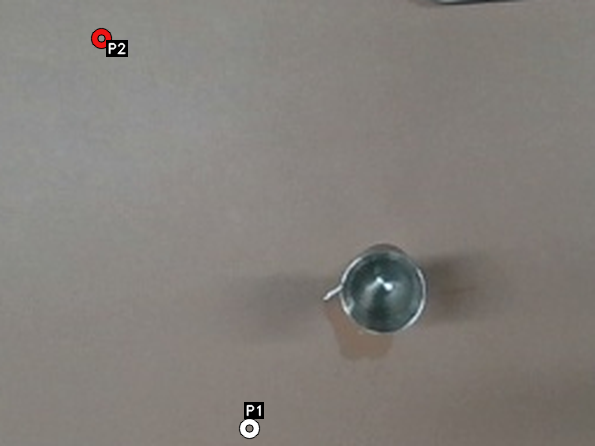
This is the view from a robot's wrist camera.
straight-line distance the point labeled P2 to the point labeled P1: 0.290 m.
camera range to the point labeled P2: 0.632 m.
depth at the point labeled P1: 0.636 m.
